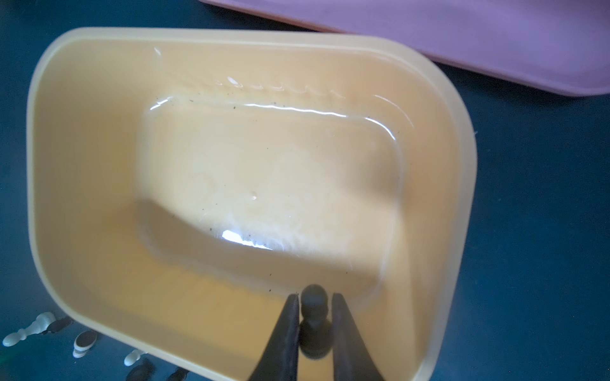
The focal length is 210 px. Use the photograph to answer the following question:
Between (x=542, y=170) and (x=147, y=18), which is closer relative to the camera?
(x=542, y=170)

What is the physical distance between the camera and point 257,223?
17.5cm

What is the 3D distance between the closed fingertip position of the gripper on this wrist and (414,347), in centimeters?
5.4

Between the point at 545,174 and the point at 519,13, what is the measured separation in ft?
0.29

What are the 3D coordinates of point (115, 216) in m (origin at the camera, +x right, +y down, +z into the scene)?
(-0.158, 0.022, 0.175)

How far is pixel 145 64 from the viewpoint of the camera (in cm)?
13.7

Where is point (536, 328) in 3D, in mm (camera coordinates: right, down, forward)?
(147, 86, 138)

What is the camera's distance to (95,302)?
142mm

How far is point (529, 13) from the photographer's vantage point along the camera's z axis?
0.12 metres

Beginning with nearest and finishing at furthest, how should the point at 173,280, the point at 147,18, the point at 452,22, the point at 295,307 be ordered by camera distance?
the point at 295,307
the point at 452,22
the point at 173,280
the point at 147,18

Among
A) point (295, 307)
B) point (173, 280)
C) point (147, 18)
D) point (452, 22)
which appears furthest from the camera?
point (147, 18)

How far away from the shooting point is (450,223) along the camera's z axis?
8.9 cm

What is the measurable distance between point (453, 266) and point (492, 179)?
0.288 ft

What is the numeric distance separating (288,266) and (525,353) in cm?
16.7

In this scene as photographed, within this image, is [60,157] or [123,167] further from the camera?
[123,167]

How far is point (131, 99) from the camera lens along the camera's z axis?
160 millimetres

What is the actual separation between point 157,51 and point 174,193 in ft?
0.36

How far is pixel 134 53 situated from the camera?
0.12 metres

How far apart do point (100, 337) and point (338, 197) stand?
11.78 inches

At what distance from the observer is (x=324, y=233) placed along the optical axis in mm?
163

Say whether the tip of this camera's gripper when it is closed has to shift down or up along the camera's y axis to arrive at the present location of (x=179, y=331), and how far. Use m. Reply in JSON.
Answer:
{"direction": "down", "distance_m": 0.033}

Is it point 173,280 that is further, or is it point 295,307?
point 173,280

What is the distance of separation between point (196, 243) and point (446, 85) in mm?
202

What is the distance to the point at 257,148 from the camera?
0.17 meters

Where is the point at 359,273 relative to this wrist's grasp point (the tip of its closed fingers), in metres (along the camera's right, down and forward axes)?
(0.037, 0.008, 0.062)

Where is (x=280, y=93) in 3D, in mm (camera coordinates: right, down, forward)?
(-22, -67, 164)

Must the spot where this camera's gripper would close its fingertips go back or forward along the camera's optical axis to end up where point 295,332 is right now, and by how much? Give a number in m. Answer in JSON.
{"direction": "back", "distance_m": 0.021}
